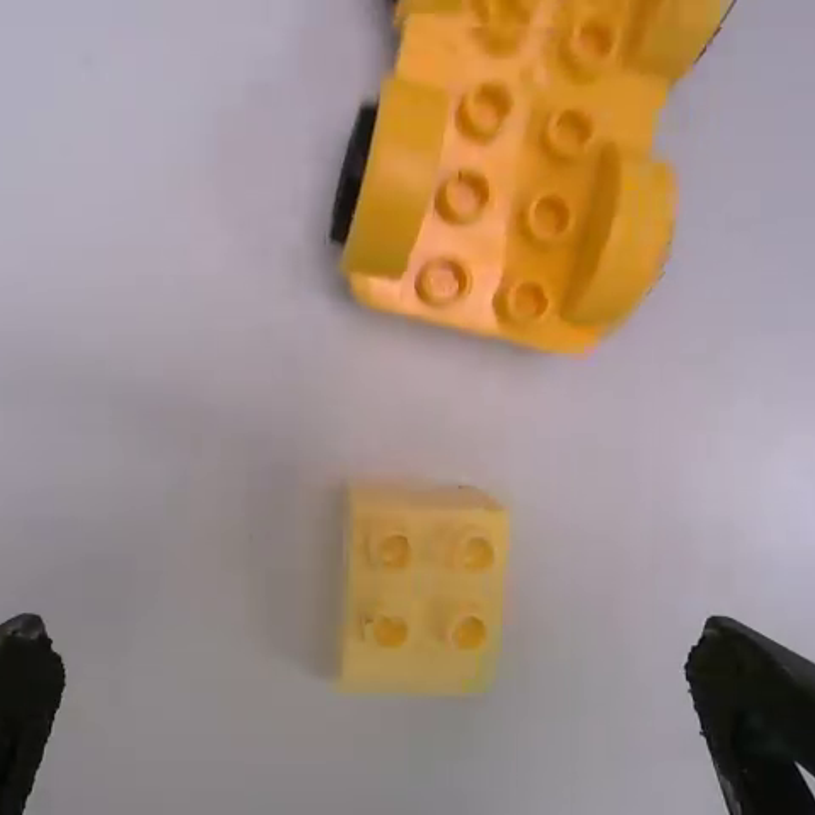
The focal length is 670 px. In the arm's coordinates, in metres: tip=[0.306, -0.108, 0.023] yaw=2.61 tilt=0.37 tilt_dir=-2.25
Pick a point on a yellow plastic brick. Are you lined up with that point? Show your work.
Yellow plastic brick: at (427, 547)
Spot straight below the gripper: (360, 573)
Error right in the image ≈ 0.014 m
Error up in the image ≈ 0.005 m
Image right, in the arm's axes = (cos(yaw), sin(yaw)) = (cos(2.61), sin(2.61)) = (-0.862, 0.507)
Image up, in the arm's axes = (-sin(yaw), cos(yaw)) = (-0.507, -0.862)
Move = error right × image right + error up × image up = 0.014 × (-0.862, 0.507) + 0.005 × (-0.507, -0.862) = (-0.015, 0.003) m
Target = tip + move = (0.306, -0.108) + (-0.015, 0.003) = (0.291, -0.105) m
Length of the move = √((-0.015)² + 0.003²) = 0.015 m
Lined up (within 0.02 m)? 0.015 < 0.02, so yes
